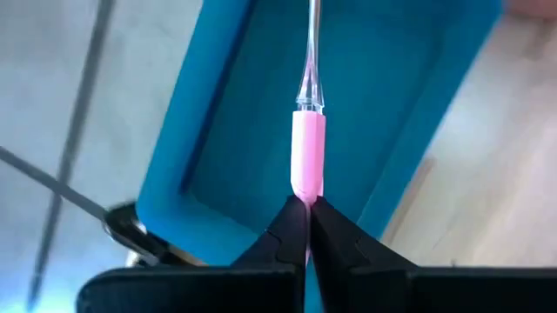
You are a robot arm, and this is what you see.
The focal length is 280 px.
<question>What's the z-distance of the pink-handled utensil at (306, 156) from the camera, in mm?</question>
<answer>97</answer>
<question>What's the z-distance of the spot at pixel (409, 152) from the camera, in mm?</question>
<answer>217</answer>
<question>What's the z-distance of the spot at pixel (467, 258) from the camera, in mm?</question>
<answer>235</answer>
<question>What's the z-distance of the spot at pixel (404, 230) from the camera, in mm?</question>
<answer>247</answer>
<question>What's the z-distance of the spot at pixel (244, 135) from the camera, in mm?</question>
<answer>276</answer>
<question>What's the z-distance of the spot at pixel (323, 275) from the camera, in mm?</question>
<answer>80</answer>
